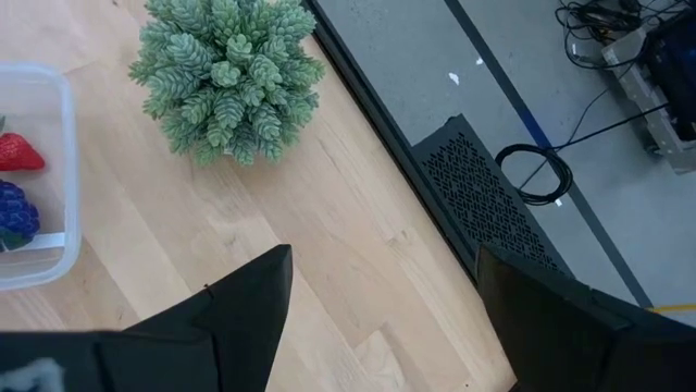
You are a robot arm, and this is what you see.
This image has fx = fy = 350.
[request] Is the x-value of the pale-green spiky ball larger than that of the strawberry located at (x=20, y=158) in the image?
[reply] Yes
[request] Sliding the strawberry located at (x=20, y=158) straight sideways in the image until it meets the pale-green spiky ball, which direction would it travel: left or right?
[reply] Right
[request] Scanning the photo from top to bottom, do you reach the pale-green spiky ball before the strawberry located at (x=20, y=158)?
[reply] Yes
